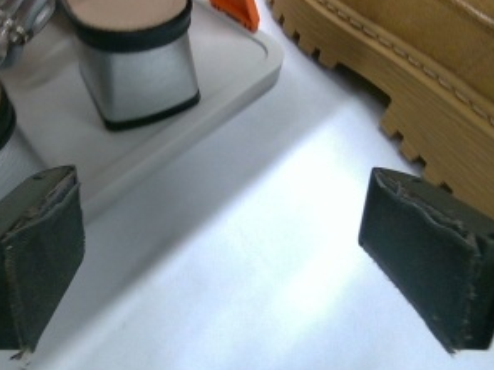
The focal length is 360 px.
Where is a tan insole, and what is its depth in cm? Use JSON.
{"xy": [121, 12], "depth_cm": 14.1}
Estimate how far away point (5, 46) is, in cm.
13.3
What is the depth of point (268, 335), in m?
0.142
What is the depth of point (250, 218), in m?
0.168
